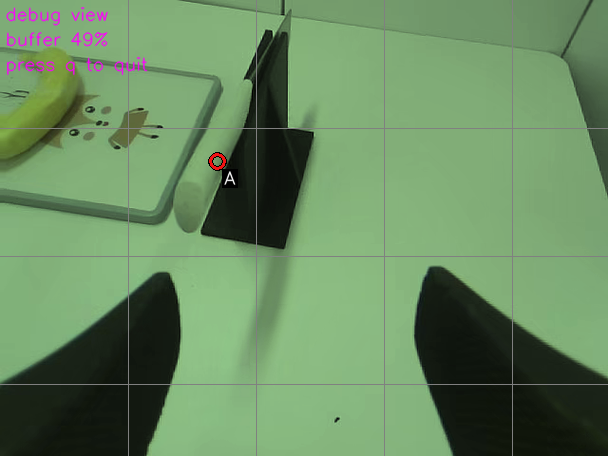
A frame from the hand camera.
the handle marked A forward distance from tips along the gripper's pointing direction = 17.4 cm
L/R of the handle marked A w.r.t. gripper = left
